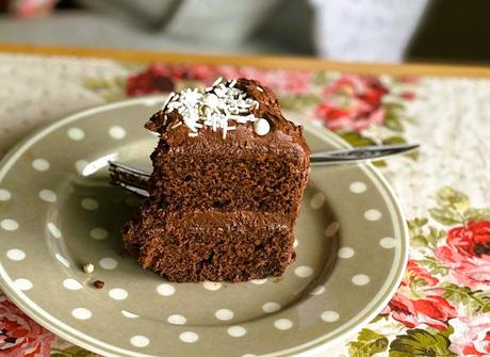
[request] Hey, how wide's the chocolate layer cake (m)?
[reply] roughly 0.078 m
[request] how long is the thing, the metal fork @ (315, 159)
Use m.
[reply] Estimated 0.173 m.
